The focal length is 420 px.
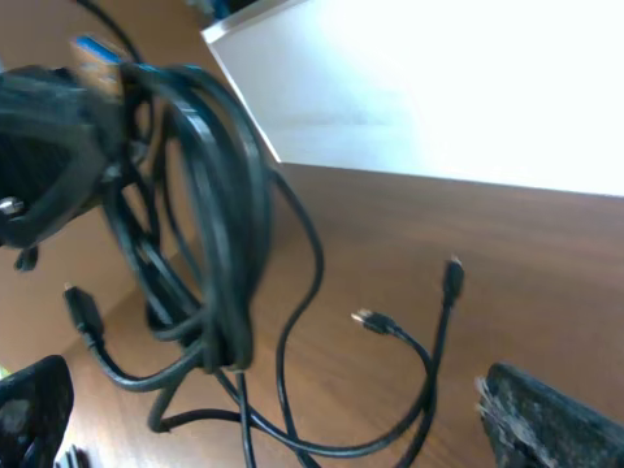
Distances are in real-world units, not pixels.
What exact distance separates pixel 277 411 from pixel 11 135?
486 millimetres

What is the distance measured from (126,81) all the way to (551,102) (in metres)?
0.57

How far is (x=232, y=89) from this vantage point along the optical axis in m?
1.08

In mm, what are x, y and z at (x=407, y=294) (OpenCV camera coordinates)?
(133, 85, 607)

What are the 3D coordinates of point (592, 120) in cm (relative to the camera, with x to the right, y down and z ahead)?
(33.7, -13.7, 53.0)

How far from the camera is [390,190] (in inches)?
32.70

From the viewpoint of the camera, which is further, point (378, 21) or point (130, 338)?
point (130, 338)

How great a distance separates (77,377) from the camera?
829 mm

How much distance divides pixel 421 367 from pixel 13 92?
0.48 meters

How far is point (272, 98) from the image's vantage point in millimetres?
1002

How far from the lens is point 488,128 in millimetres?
639

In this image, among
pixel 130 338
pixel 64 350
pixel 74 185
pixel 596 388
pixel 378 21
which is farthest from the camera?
pixel 64 350

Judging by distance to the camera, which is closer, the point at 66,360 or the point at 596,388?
the point at 596,388

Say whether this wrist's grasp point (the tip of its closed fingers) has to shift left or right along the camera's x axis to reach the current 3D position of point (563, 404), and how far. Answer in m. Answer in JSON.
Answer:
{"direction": "right", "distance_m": 0.050}

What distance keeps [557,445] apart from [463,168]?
70.5 cm

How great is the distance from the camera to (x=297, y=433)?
51.1 centimetres

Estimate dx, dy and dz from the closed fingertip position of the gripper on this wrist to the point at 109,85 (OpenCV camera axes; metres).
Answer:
(-0.051, -0.077, 0.021)

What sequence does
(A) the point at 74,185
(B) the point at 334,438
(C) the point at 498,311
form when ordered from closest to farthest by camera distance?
(A) the point at 74,185 → (B) the point at 334,438 → (C) the point at 498,311

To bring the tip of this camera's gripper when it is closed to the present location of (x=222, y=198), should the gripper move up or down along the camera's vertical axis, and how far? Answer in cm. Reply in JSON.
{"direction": "up", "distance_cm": 4.4}

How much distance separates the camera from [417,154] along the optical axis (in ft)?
2.57

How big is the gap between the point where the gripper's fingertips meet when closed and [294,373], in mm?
516

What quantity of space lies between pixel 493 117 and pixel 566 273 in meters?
0.24

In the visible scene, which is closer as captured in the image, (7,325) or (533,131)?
(533,131)

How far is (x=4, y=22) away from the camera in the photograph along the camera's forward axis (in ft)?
2.49

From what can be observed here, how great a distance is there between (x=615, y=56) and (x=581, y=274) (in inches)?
9.43

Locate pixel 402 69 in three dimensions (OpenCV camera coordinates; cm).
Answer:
(14.1, -25.9, 67.4)

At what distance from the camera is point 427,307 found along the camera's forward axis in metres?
0.57
